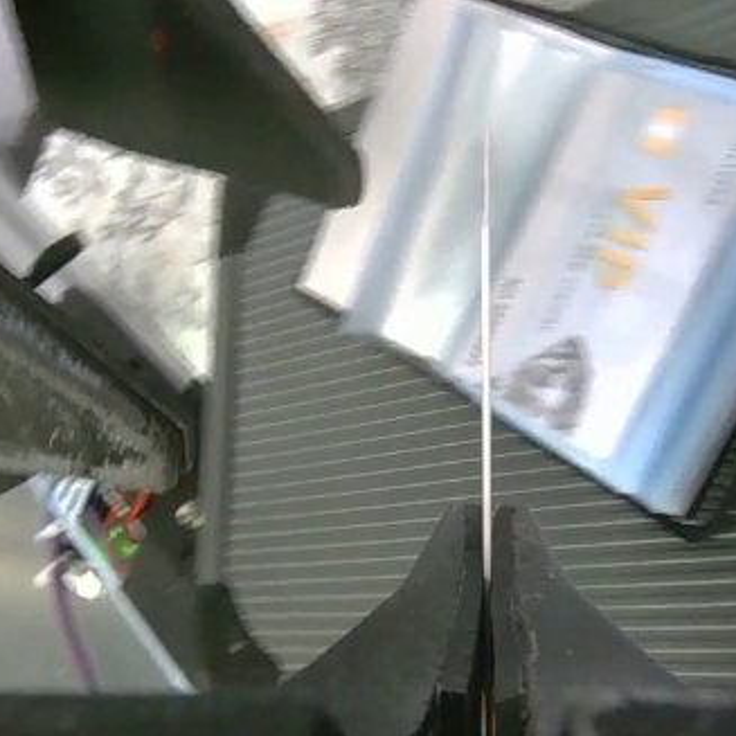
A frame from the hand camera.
* **estimated depth of the pale VIP card:** 22.9 cm
* **the pale VIP card real-world length:** 8.5 cm
